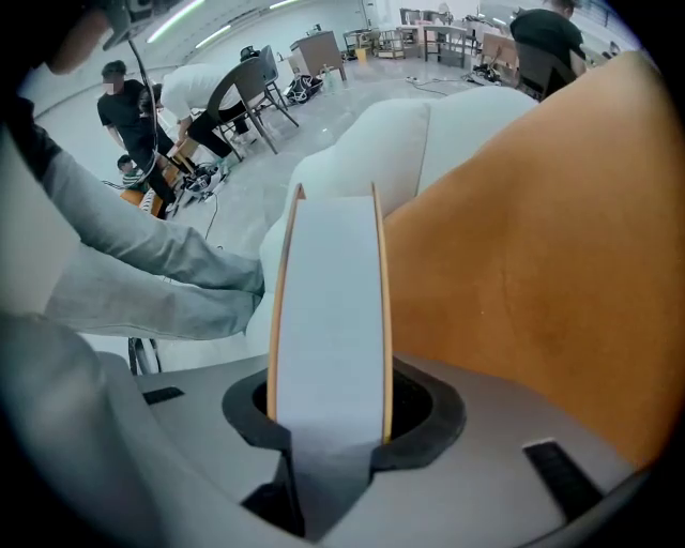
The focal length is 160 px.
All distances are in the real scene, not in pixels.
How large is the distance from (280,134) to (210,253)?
146.8 centimetres

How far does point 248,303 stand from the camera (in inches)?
18.46

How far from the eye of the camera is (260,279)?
468mm

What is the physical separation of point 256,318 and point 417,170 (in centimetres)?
51.0

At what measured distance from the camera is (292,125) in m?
1.181

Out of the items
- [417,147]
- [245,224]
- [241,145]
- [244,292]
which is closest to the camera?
[417,147]

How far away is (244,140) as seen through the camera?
124.7 centimetres

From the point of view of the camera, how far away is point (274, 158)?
1017mm

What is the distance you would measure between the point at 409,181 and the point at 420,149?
0.069 metres

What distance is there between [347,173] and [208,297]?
45.8 centimetres

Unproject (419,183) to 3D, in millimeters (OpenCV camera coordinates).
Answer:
(162, -182, 307)

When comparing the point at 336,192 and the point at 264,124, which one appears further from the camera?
the point at 264,124

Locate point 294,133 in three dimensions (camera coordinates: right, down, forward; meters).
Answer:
(-0.408, -1.139, 1.104)

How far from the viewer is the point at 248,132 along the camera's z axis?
47.34 inches

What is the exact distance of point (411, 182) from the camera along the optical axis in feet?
0.998

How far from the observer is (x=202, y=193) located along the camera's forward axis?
41.21 inches

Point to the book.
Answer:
[328,322]

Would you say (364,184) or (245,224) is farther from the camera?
(245,224)
